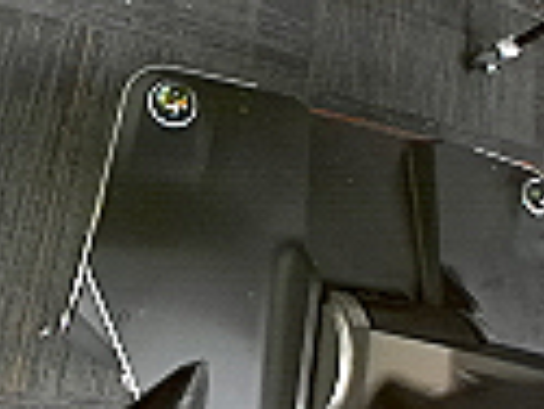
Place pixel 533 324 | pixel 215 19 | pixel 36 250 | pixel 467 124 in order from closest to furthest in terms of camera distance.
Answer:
1. pixel 533 324
2. pixel 36 250
3. pixel 215 19
4. pixel 467 124

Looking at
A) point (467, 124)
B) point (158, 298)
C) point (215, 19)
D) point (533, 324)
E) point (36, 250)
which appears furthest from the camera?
point (467, 124)

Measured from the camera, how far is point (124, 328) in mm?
361

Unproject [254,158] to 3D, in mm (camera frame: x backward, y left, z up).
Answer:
(-456, 21, 53)

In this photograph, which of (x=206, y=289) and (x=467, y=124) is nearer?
(x=206, y=289)

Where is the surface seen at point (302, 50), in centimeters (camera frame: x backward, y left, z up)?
(-83.8, -6.4, 32.8)

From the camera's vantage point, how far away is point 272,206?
1.462ft

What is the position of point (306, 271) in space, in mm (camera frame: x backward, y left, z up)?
(-407, -36, -70)

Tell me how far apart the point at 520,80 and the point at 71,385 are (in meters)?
1.223

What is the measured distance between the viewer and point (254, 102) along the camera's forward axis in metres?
0.479

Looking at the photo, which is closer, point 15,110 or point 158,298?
point 158,298

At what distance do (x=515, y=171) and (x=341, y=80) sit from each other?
15.81 inches

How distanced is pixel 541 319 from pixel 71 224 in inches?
28.53

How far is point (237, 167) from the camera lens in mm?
445

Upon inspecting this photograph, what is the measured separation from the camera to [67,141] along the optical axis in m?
0.658

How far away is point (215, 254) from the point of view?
1.334 feet

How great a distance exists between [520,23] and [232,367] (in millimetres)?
1176

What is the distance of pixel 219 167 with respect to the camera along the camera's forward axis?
1.434ft

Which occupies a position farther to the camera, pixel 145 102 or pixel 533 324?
pixel 533 324

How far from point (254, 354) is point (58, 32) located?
64.6 centimetres

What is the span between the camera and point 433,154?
1.836ft

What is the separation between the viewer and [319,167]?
1.740 feet

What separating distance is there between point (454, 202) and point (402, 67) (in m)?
0.493
